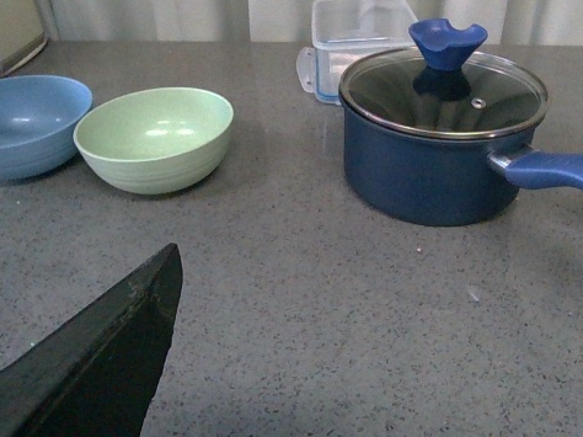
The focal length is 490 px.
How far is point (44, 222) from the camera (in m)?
0.398
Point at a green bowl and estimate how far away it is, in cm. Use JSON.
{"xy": [155, 137], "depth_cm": 48.8}
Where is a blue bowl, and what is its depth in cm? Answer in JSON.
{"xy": [10, 124], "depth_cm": 49.9}
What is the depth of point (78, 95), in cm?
48.5
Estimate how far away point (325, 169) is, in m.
0.463
